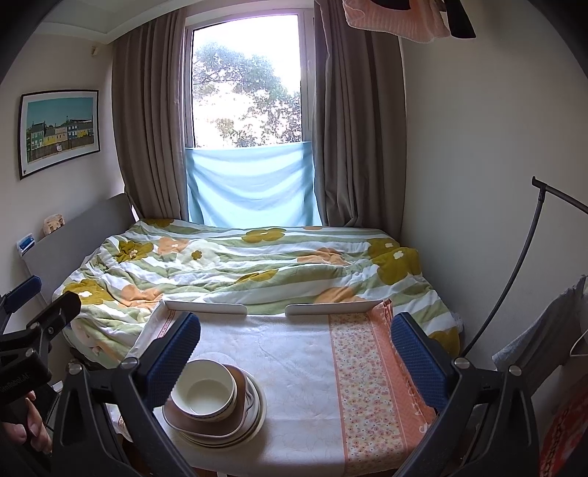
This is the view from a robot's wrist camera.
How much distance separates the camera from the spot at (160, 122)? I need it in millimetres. ~1295 mm
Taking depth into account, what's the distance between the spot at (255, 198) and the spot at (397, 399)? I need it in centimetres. ~154.7 cm
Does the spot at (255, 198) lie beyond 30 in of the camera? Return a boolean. true
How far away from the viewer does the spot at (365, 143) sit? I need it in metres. ~1.358 m
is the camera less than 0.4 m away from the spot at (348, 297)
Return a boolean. false
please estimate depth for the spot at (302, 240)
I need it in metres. ~1.256 m
